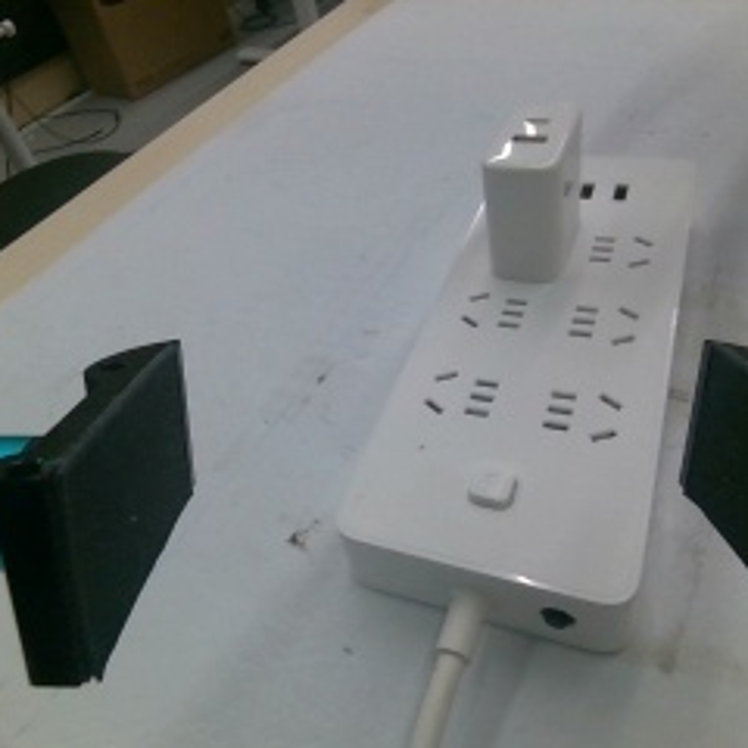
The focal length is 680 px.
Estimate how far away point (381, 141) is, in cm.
42.3
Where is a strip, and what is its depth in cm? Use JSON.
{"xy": [543, 422], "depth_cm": 21.0}
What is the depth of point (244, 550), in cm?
23.3
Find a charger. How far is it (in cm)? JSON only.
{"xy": [531, 191], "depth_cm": 23.2}
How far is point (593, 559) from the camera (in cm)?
17.6
